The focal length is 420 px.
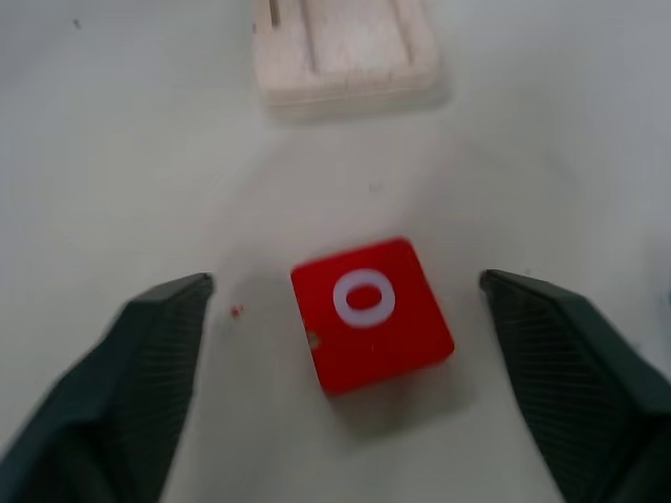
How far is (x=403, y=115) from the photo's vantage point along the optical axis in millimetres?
138

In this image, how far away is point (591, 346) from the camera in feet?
0.211

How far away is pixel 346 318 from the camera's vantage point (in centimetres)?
9.6

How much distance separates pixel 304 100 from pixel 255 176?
0.101 feet

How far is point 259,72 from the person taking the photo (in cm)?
13.5

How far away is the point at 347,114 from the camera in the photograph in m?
0.138

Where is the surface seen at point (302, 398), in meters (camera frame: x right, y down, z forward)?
(-0.006, 0.035, 0.099)

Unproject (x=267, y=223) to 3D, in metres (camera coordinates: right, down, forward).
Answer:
(-0.018, -0.009, 0.124)

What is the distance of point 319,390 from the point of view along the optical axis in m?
0.101

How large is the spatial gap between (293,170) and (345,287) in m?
0.050

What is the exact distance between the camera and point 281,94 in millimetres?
135

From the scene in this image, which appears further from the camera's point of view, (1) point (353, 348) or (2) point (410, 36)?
(2) point (410, 36)

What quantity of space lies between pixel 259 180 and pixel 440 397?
0.082 metres

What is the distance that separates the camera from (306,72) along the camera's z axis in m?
0.134

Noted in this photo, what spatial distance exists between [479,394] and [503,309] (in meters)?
0.021

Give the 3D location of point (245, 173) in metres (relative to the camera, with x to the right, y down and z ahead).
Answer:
(-0.027, -0.025, 0.132)

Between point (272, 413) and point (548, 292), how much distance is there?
0.066m

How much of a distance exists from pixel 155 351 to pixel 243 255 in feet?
0.173

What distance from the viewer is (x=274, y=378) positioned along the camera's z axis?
0.332ft

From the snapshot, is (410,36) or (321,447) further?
(410,36)

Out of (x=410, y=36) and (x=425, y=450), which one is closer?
(x=425, y=450)
